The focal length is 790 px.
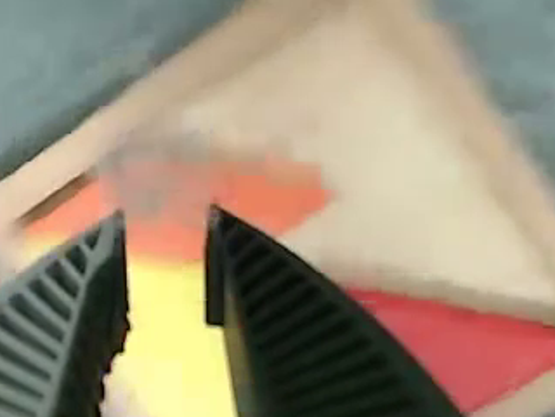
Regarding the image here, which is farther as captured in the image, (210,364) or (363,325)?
(210,364)

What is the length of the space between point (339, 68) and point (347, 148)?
0.019 metres

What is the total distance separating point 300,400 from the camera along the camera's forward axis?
0.091 meters

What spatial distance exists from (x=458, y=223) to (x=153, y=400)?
0.086 meters

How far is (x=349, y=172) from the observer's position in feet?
0.633

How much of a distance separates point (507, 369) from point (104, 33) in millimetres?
126

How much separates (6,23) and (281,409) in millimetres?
131

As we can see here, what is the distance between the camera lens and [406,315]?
200mm

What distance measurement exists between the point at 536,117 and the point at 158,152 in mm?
91

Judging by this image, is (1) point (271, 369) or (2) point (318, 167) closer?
(1) point (271, 369)

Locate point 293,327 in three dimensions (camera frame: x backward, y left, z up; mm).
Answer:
(-102, -2, -15)

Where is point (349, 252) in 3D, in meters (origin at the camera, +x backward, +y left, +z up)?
(-0.199, -0.017, -0.011)

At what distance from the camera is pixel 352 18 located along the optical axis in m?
0.183

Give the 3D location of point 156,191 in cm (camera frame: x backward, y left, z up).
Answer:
(-18.8, 2.9, 0.4)

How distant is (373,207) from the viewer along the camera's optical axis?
0.643 ft

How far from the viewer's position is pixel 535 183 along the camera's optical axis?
19.8cm

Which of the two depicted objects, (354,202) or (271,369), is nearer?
(271,369)

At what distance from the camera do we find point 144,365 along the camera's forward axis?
0.195 metres

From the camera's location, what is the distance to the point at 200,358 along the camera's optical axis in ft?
0.641

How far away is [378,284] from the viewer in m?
0.202

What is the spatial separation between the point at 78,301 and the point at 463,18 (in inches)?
4.96
